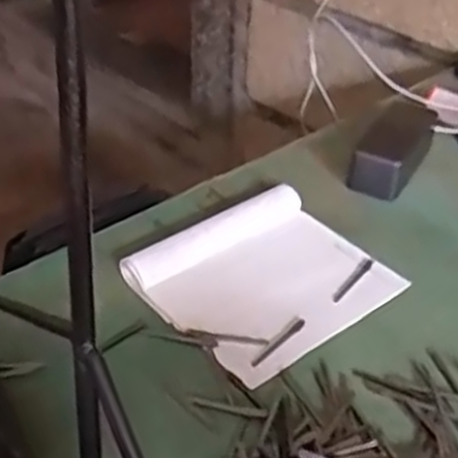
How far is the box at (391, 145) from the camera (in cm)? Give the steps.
Endpoints: (417, 105), (361, 193)
Real size ≈ 11.2 cm
Size in pixels = √((417 − 361)² + (193 − 105)²) = 104 px
Focal length ≈ 780 px
Distance = focal length × real size / size in pixels = 780 × 11.2 / 104 = 84.0 cm
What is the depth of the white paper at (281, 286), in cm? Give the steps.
Endpoints: (120, 262), (409, 286)
Real size ≈ 25.3 cm
Size in pixels = √((409 − 120)² + (286 − 262)²) = 290 px
Distance = focal length × real size / size in pixels = 780 × 25.3 / 290 = 68.0 cm
